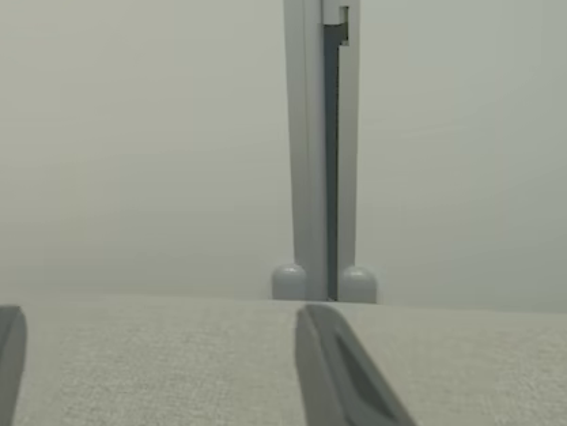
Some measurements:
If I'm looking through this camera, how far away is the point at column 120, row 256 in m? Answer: 0.759 meters
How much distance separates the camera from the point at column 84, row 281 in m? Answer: 0.769 meters
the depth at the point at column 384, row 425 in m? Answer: 0.083 meters
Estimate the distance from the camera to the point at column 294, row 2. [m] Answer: 0.637 meters
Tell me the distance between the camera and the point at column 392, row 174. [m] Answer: 0.681 meters
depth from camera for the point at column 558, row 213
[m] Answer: 0.670 meters
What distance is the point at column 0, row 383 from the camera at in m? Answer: 0.083 meters
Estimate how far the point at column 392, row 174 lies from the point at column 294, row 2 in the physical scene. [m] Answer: 0.187 meters
